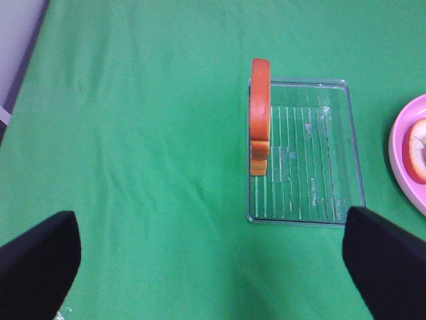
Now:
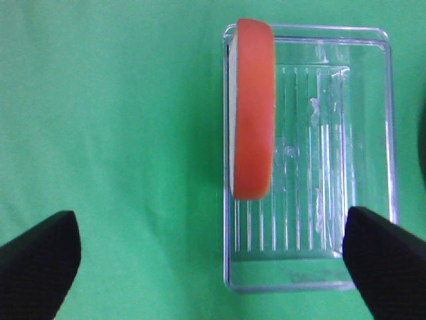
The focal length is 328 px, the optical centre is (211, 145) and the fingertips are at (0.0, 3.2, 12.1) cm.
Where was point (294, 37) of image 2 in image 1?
[291, 82]
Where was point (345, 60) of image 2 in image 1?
[325, 101]
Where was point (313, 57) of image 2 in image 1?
[304, 99]
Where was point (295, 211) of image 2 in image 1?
[297, 192]
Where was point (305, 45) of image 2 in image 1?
[298, 88]
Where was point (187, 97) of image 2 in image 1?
[225, 122]
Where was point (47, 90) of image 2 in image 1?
[143, 114]
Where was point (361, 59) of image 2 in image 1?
[333, 99]
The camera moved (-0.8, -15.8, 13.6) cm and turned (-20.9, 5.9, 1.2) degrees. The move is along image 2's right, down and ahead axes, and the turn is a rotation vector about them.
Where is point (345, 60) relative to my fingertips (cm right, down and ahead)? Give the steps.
In image 1: (325, 101)
Lens distortion: small
Corrected for the turn = (325, 101) rotated by (20.9, -5.9, -1.2) degrees = (297, -32)
Shift in y = -32 - 60 = -92 px
Pixels from centre = -32 - 145 = -177 px
Depth = (focal length * move down - pixels from centre * move ahead) / shift = (328 * (-15.8) - (-177) * 13.6) / (-92) = (-5182.4 - (-2407.2)) / (-92) = -2775.2 / (-92) = 30.2 cm
Right of the camera = (x - centre x) * depth / focal length = (345 - 211) * 30.2 / 328 = 12.3 cm
Down from the camera = (y - centre y) * depth / focal length = (60 - 145) * 30.2 / 328 = -7.8 cm
From the fingertips = (right, down, depth) - fingertips = (12.3, -7.8, 30.2) - (0.0, 3.2, 12.1) = (12.3, -11.0, 18.1) cm
Between the fingers? no
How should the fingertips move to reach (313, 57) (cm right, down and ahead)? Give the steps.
In image 1: (304, 99)
Lens distortion: small
Corrected for the turn = (304, 99) rotated by (20.9, -5.9, -1.2) degrees = (275, -35)
Shift in y = -35 - 57 = -92 px
Pixels from centre = -35 - 145 = -180 px
Depth = (focal length * move down - pixels from centre * move ahead) / shift = (328 * (-15.8) - (-180) * 13.6) / (-92) = (-5182.4 - (-2448)) / (-92) = -2734.4 / (-92) = 29.7 cm
Right of the camera ≈ 9.1 cm
Down from the camera ≈ -7.9 cm
From the fingertips = (right, down, depth) - fingertips = (9.1, -7.9, 29.7) - (0.0, 3.2, 12.1) = (9.1, -11.1, 17.6) cm
Between the fingers? no
